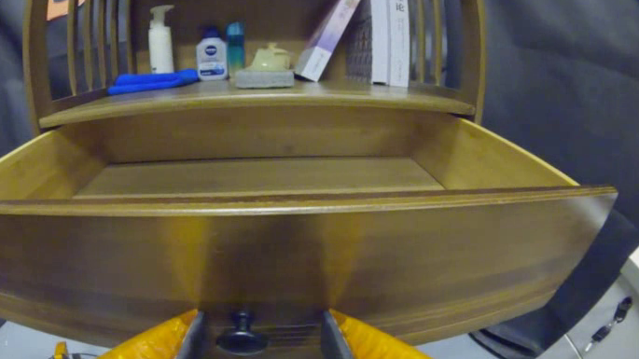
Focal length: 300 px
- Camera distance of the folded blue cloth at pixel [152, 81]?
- Roughly 43.2 cm
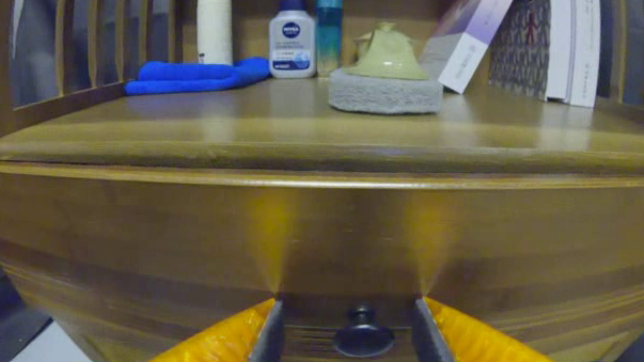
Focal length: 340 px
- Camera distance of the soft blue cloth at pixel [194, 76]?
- Roughly 33.6 cm
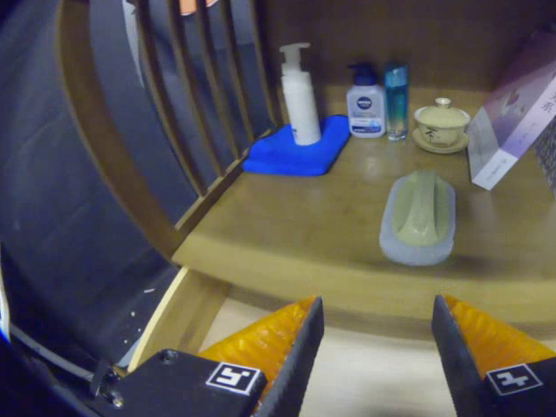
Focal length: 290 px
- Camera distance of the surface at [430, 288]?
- Roughly 21.8 cm
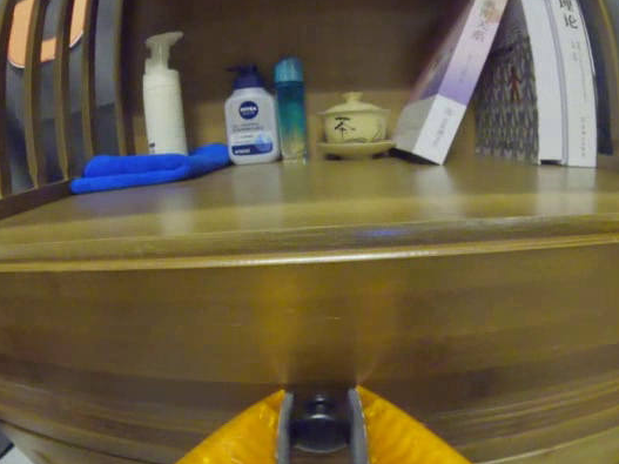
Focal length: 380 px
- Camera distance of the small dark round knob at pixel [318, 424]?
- Roughly 11.7 cm
